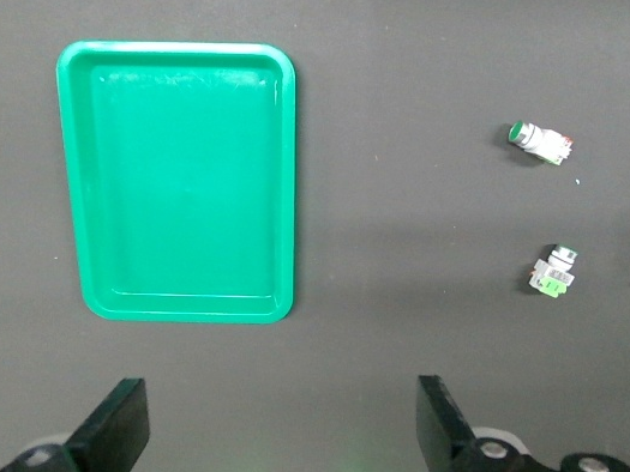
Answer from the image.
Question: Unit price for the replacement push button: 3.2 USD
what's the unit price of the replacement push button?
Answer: The replacement push button costs 3.2 USD per unit.

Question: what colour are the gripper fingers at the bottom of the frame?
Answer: Black

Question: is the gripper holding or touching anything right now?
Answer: No, nothing

Question: Compute the depth of the green tray at (178, 180) in camera coordinates.
Answer: Roughly 57 cm.

Question: How far does the spot at pixel (28, 424) sit from the green tray at (178, 180)?
Answer: Roughly 43 cm.

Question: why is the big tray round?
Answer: It isn't round, the tray is rectangular with rounded corners.

